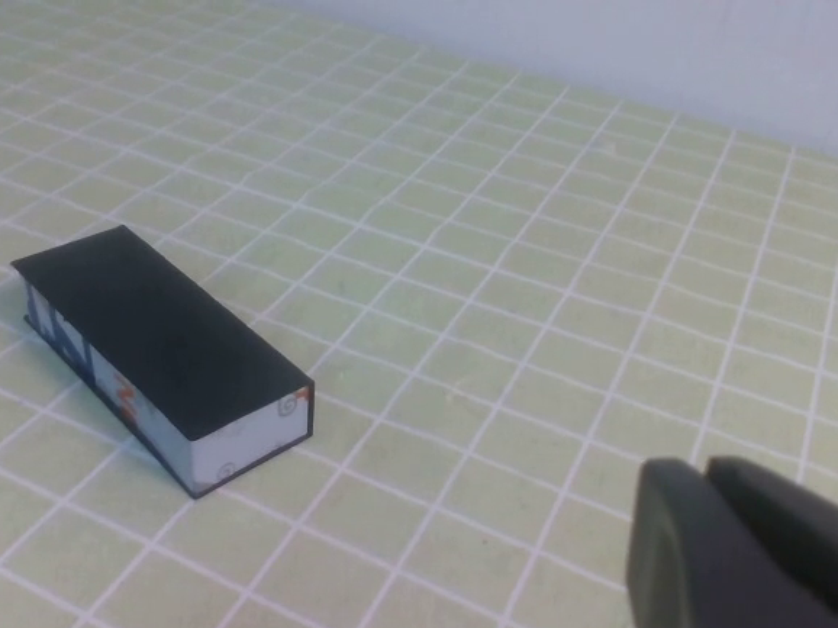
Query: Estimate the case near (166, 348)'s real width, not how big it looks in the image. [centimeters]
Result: I'd estimate 7.2 cm.
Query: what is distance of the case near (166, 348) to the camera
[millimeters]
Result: Approximately 410 mm.
